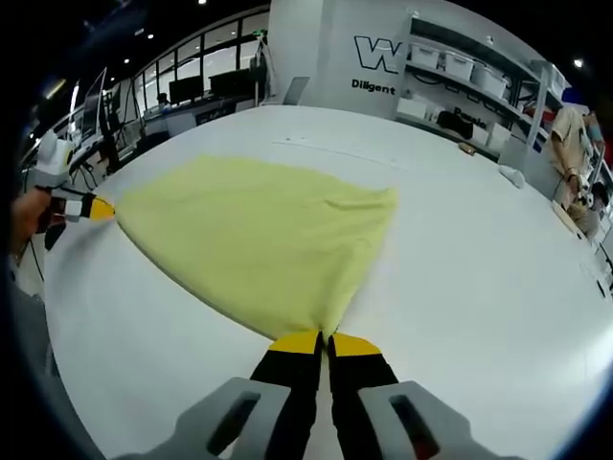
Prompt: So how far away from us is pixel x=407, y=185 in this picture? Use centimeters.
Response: 28.9

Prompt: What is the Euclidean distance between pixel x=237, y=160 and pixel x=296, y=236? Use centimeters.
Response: 22.3

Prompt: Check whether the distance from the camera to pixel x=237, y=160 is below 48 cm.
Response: Yes

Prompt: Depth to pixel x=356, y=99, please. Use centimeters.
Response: 200.3

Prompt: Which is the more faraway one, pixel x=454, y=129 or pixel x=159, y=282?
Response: pixel x=454, y=129

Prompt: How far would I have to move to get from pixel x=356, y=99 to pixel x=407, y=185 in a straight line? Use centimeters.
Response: 239.3

